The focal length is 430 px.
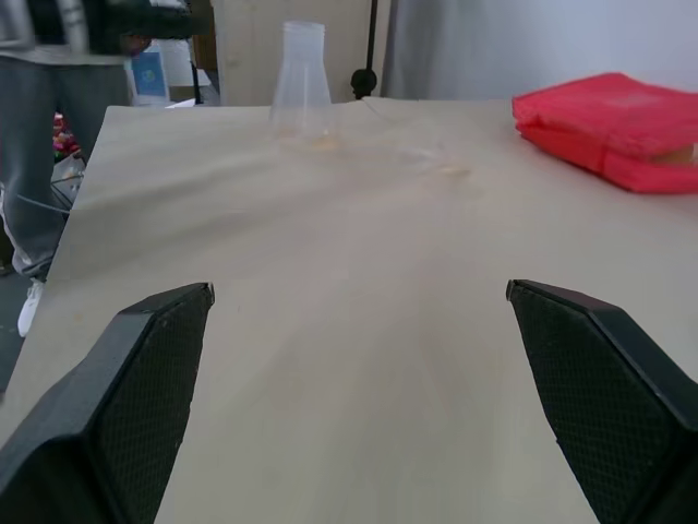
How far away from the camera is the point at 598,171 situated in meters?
0.51

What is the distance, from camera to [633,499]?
62 millimetres

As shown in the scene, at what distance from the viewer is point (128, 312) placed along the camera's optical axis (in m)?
0.08

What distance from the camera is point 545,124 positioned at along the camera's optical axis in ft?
1.82

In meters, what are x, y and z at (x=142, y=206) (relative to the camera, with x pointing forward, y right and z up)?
(0.385, -0.181, 0.050)

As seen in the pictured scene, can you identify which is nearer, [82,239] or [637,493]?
[637,493]

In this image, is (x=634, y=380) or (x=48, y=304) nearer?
(x=634, y=380)

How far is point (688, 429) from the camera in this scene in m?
0.05

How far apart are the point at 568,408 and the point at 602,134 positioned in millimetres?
517

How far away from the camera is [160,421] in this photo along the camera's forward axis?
72 millimetres

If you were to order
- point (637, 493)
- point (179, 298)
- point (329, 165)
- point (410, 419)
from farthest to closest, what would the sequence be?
1. point (329, 165)
2. point (410, 419)
3. point (179, 298)
4. point (637, 493)

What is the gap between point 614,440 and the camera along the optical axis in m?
0.07

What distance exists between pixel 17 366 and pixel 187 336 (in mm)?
201

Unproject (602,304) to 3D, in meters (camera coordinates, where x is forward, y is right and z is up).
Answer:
(0.077, 0.047, -0.008)

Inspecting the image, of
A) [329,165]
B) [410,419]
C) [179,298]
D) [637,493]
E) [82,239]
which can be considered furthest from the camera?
[329,165]

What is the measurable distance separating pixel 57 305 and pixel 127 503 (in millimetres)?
254

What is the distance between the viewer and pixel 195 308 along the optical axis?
91mm

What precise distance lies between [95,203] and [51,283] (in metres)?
0.12

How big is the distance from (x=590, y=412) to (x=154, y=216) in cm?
36.8

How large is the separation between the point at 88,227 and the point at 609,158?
0.54m

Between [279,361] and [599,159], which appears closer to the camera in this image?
[279,361]

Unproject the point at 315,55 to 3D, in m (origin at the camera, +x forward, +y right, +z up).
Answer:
(0.503, -0.032, 0.244)

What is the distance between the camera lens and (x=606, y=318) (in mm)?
72
